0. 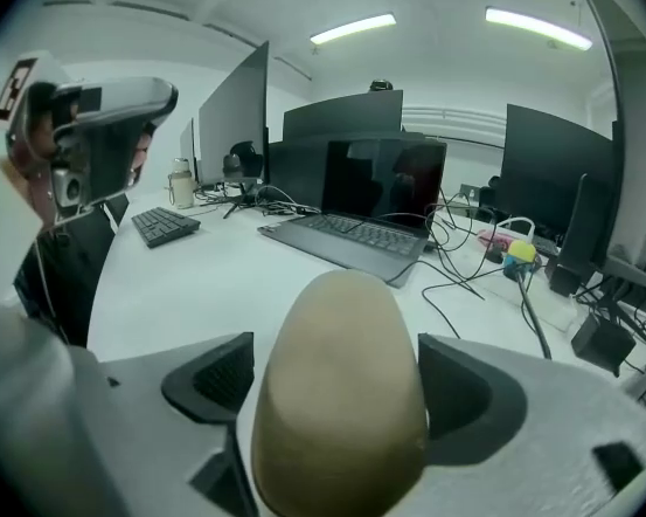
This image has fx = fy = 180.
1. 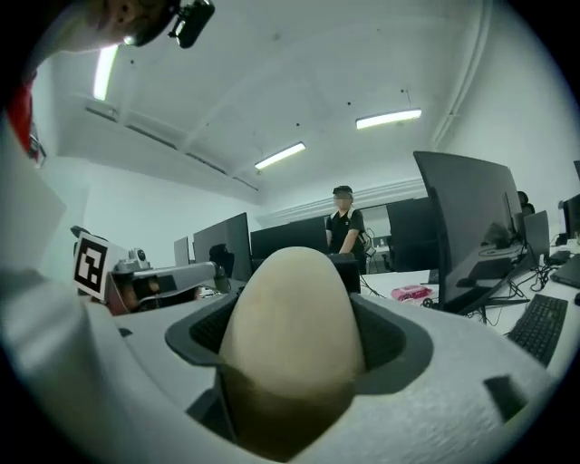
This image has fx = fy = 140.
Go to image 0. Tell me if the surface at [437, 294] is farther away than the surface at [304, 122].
Nope.
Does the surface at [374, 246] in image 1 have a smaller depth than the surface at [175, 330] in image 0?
Nope.
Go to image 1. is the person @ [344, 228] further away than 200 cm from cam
Nope.
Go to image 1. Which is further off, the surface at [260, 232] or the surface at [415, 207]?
The surface at [260, 232].
